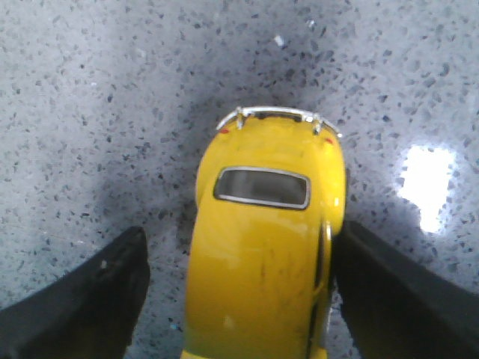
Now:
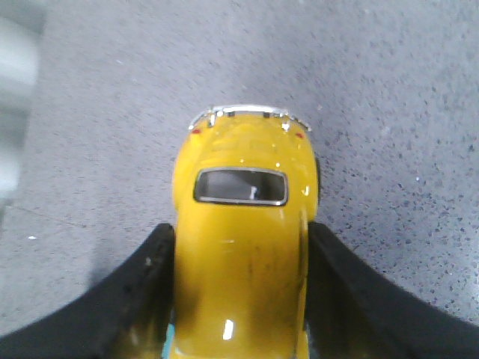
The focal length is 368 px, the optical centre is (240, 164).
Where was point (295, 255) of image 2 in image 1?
moved
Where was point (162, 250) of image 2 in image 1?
on the gripper
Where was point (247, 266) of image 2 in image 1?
moved
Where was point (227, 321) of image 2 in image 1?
moved
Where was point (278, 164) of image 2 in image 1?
moved
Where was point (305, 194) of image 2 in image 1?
moved
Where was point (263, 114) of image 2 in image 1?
moved
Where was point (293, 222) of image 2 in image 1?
moved
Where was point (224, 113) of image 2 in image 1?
moved
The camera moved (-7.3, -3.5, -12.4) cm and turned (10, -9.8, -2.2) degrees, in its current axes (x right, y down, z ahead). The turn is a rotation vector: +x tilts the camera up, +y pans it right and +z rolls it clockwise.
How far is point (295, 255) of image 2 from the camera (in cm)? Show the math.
Same point in image 1: it moved, so can't triangulate
Depth ≈ 9.6 cm
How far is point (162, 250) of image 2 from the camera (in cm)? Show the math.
Same point in image 1: it moves with the camera, so can't triangulate
Depth ≈ 9.3 cm
